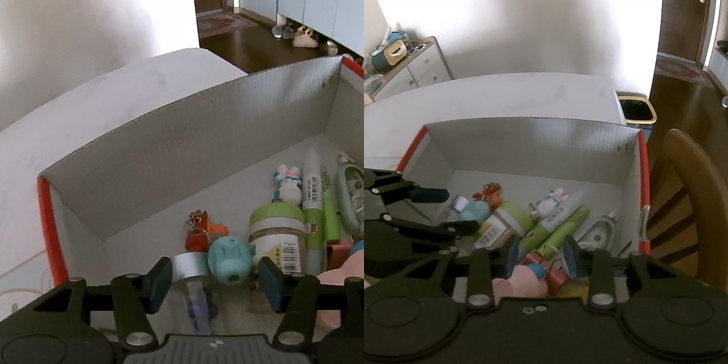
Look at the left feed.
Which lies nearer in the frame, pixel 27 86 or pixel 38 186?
pixel 38 186

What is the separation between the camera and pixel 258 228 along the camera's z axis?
18.3 cm

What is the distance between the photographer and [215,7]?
243.0cm

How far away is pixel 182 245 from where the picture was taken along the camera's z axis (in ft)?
0.761

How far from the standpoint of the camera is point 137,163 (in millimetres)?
200

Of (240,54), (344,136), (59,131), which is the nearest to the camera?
(344,136)

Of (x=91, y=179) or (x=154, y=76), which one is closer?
(x=91, y=179)

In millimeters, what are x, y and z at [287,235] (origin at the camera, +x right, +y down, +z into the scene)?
(77, 39, 175)

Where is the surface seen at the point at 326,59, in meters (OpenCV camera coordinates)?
(0.127, -0.116, 0.192)

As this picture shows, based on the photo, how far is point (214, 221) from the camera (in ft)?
0.786

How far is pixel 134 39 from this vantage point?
0.999 metres

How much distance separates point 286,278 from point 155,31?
117.0 centimetres

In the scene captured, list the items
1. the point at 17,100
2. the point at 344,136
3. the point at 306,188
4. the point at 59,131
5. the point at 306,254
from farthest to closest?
the point at 17,100 > the point at 59,131 > the point at 344,136 > the point at 306,188 > the point at 306,254

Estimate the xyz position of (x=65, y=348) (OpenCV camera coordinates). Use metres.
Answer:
(-0.032, 0.041, 0.051)

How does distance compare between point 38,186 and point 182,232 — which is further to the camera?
point 182,232

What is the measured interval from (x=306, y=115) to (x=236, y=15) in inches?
108.43

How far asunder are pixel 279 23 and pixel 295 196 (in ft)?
8.020

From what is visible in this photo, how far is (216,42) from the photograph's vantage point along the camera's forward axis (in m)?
2.009

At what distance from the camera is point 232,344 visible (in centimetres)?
5.4

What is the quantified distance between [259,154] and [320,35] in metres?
2.129

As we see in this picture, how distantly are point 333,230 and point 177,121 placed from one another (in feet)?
0.509

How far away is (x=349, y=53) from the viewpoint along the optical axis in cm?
149.5

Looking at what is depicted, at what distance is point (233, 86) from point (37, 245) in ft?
0.868
